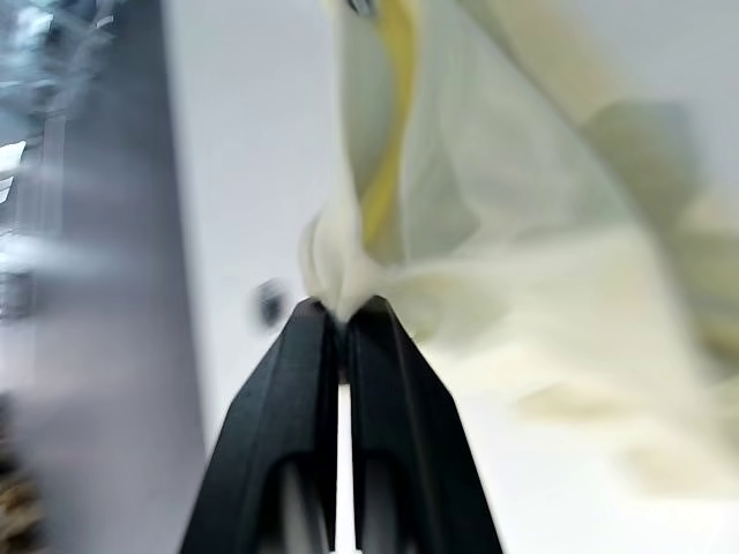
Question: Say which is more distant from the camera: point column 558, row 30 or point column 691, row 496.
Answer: My answer is point column 558, row 30.

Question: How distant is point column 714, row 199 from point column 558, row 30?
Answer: Around 12.0 cm.

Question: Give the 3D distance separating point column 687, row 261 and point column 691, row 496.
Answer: Roughly 11.5 cm.

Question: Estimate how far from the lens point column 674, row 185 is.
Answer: I'd say 17.3 cm.

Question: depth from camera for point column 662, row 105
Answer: Roughly 17.8 cm from the viewpoint.

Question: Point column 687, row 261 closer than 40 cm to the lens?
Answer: Yes.

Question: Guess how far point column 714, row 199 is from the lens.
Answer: Close to 16.6 cm.

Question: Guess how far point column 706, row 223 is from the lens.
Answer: Point column 706, row 223 sits about 16.7 cm away.

